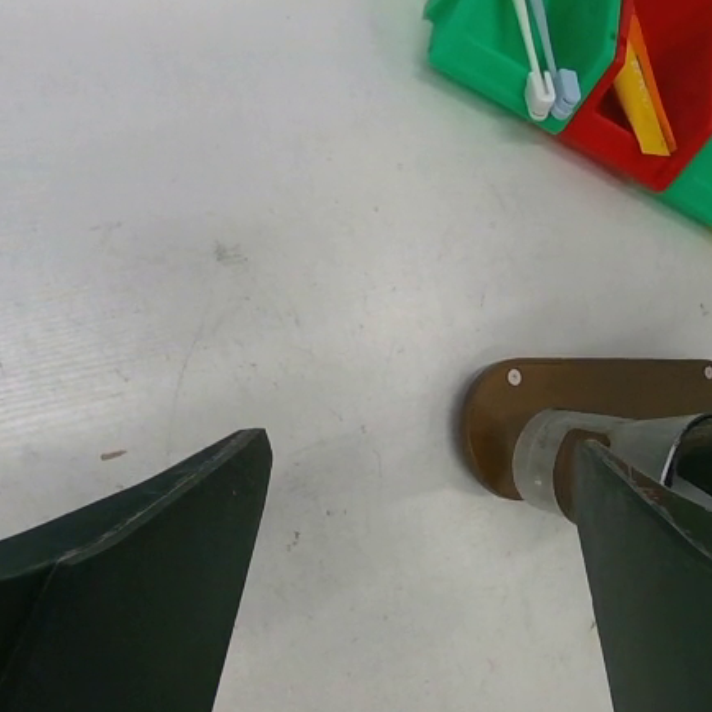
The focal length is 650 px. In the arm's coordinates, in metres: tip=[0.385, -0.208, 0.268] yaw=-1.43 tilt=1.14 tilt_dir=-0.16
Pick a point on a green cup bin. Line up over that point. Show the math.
Green cup bin: at (473, 46)
Going straight down, the gripper lands at: (186, 463)
Gap right in the image ≈ 0.152 m
Gap up in the image ≈ 0.284 m
Image right, in the arm's axes = (cos(yaw), sin(yaw)) = (cos(-1.43), sin(-1.43)) = (0.140, -0.990)
Image up, in the arm's axes = (-sin(yaw), cos(yaw)) = (0.990, 0.140)
Move = gap right · image right + gap up · image up = 0.152 · (0.140, -0.990) + 0.284 · (0.990, 0.140) = (0.302, -0.111) m
Goal = tip + move = (0.385, -0.208) + (0.302, -0.111) = (0.687, -0.319) m
Distance to move = √(0.302² + (-0.111)²) = 0.322 m
Lined up to begin with (within 0.02 m)? 0.322 ≥ 0.02, so no
